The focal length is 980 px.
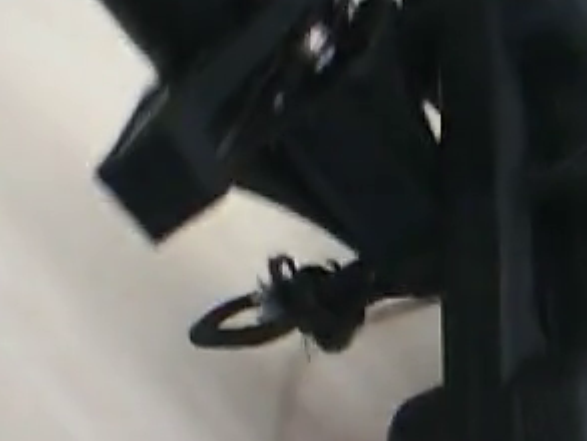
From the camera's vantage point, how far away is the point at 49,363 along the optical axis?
46.2 centimetres

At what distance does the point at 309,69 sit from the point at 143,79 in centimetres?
32.2

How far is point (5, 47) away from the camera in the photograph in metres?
0.599

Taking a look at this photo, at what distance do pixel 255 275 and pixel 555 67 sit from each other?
0.725ft

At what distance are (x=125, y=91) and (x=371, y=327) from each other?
8.39 inches

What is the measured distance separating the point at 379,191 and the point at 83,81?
0.341 meters

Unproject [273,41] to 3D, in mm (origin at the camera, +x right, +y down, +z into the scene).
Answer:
(-5, -45, 244)

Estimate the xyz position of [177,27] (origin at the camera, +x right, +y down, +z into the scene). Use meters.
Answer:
(-0.031, -0.051, 0.257)

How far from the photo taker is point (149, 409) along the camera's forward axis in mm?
441

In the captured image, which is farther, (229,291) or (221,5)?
(229,291)

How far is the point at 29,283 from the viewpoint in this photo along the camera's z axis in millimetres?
490

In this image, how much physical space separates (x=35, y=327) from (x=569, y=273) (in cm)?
30.0

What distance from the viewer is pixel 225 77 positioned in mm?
231

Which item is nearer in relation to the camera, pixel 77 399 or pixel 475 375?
pixel 475 375

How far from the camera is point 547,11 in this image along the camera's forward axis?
293 mm

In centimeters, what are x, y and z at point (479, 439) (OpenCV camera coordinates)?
(3.9, 4.6, 20.8)

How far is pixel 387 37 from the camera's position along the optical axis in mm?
271

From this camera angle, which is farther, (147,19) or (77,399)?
(77,399)

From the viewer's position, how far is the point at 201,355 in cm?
45.4

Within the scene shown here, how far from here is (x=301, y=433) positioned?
42.6 centimetres

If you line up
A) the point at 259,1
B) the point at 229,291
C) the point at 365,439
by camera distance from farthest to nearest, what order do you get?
1. the point at 229,291
2. the point at 365,439
3. the point at 259,1

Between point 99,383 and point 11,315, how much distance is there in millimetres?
63

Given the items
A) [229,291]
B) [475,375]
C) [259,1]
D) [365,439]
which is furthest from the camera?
[229,291]
